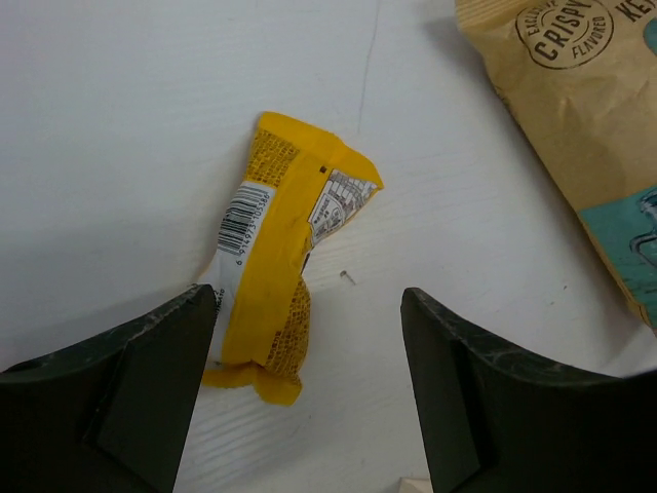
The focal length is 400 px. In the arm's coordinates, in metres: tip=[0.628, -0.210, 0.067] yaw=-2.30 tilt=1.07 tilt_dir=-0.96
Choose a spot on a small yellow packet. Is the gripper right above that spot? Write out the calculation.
Small yellow packet: pixel (306, 184)
Spot straight below the gripper: (299, 296)
Error right in the image ≈ 0.003 m
Error up in the image ≈ 0.046 m
Image right, in the arm's axes = (cos(yaw), sin(yaw)) = (cos(-2.30), sin(-2.30)) = (-0.666, -0.746)
Image up, in the arm's axes = (-sin(yaw), cos(yaw)) = (0.746, -0.666)
Move = error right × image right + error up × image up = 0.003 × (-0.666, -0.746) + 0.046 × (0.746, -0.666) = (0.032, -0.033) m
New position = tip + move = (0.628, -0.210) + (0.032, -0.033) = (0.660, -0.243) m
Length of the move = √(0.032² + (-0.033)²) = 0.046 m
Lined up (within 0.02 m)? 0.046 ≥ 0.02, so no
